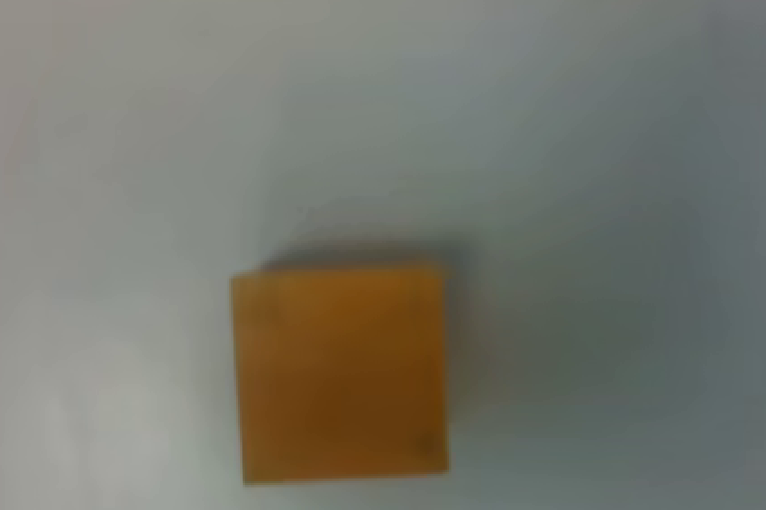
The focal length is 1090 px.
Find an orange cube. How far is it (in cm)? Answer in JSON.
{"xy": [341, 372], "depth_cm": 20.0}
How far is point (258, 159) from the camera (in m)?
0.232
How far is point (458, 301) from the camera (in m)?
0.236
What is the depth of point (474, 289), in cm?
23.6
